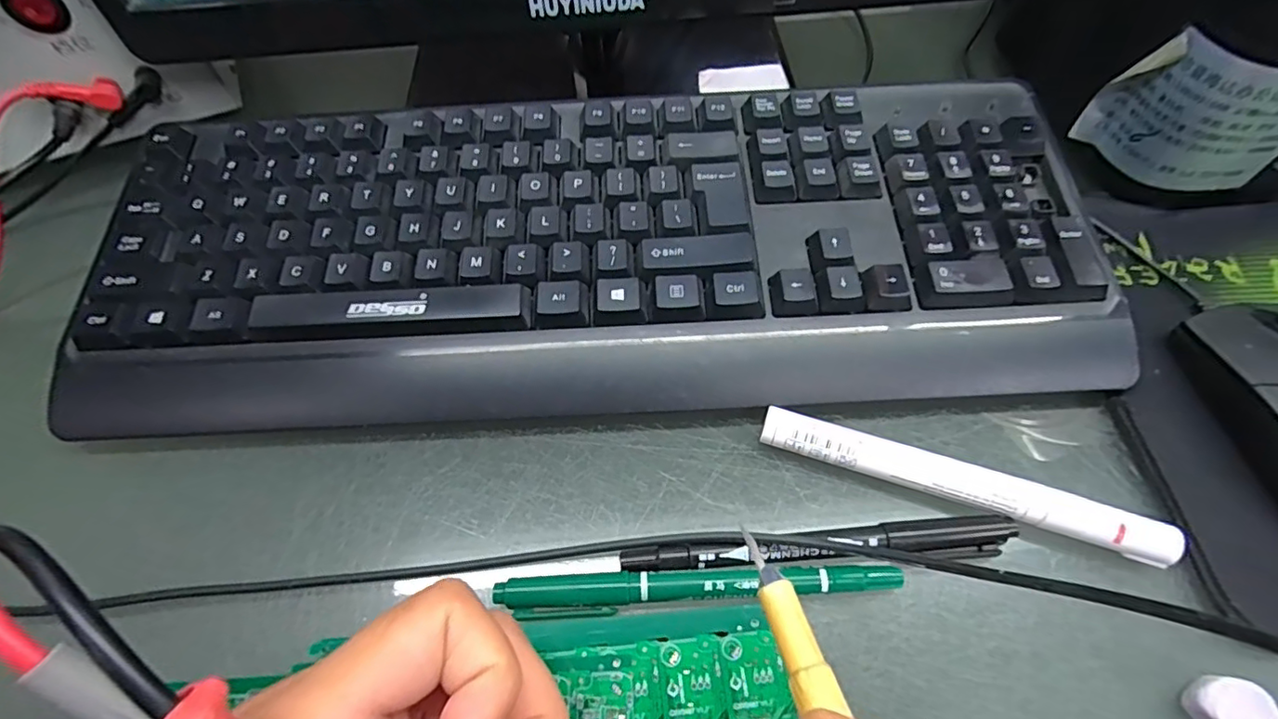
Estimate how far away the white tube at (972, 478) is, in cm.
21.2
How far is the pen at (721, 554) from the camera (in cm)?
20.4
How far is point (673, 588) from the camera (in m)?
0.193
